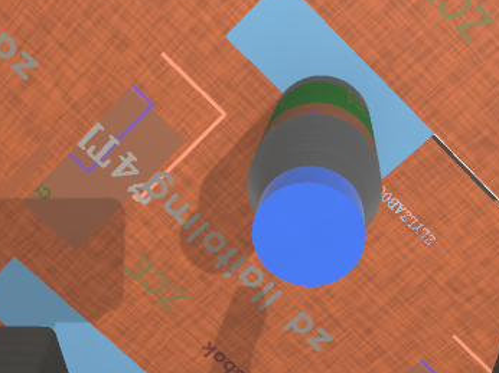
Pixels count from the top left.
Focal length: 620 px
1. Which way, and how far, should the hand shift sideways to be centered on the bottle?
0.9 cm right
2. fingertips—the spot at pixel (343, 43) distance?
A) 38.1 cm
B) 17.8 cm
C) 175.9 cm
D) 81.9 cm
B) 17.8 cm
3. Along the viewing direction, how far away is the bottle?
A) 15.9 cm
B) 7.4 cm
A) 15.9 cm
